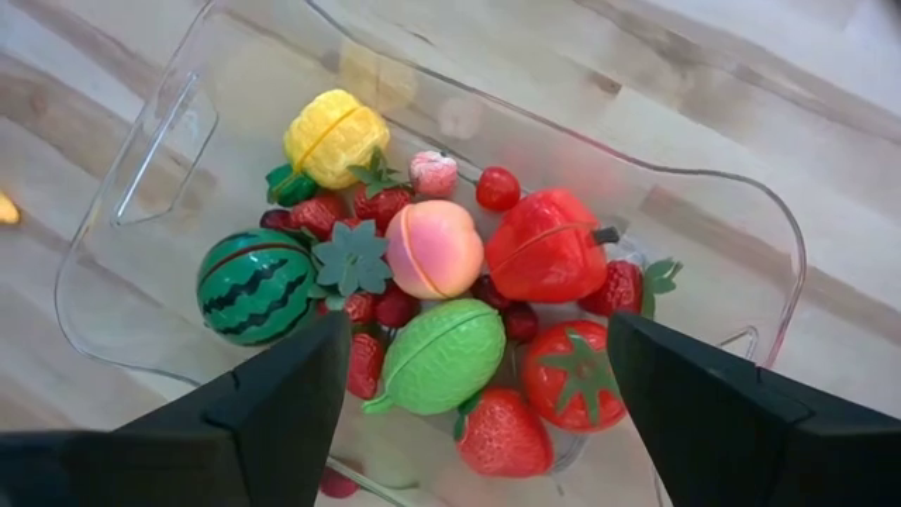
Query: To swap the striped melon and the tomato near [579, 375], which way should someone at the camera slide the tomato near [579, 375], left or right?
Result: left
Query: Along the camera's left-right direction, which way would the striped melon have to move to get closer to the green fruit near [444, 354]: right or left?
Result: right
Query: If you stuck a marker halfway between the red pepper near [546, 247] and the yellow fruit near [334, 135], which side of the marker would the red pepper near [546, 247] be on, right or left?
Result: right
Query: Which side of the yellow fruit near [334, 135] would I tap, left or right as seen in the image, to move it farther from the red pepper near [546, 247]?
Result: right
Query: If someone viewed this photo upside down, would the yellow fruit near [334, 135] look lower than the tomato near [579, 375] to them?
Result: yes
